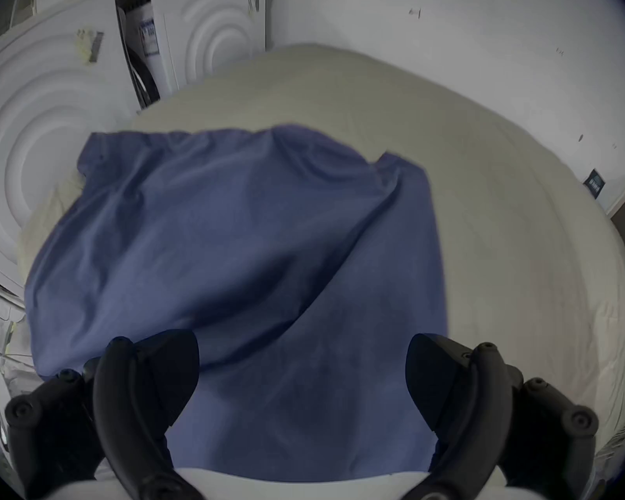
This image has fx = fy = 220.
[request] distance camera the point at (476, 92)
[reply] About 59 cm from the camera.
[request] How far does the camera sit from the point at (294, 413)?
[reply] Around 10 cm.
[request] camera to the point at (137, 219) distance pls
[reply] Close to 15 cm.
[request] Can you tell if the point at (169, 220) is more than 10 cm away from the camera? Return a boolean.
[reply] true
